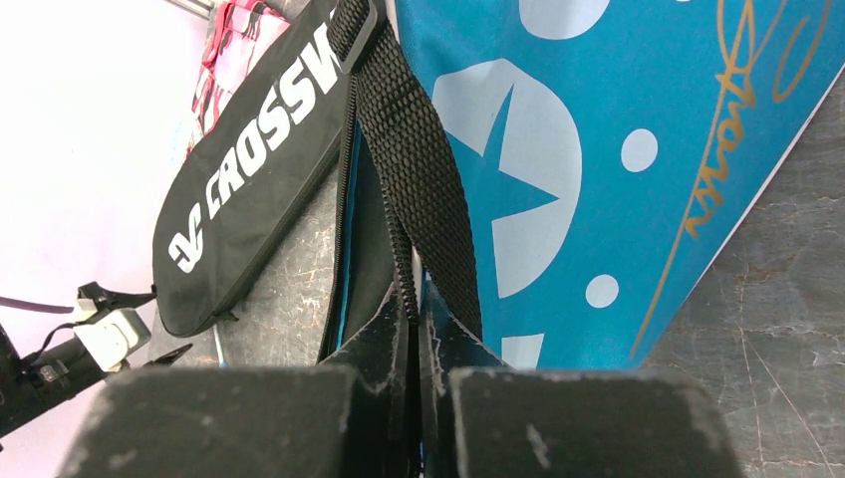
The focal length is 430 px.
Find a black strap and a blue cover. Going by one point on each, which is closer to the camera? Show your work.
Black strap: at (397, 115), depth ≈ 11.0 cm
Blue cover: at (626, 107), depth ≈ 20.5 cm
Comparison: 11.0 < 20.5
Closer to the camera: black strap
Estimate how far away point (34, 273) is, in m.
0.70
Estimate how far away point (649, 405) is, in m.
0.03
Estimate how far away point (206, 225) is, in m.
0.53
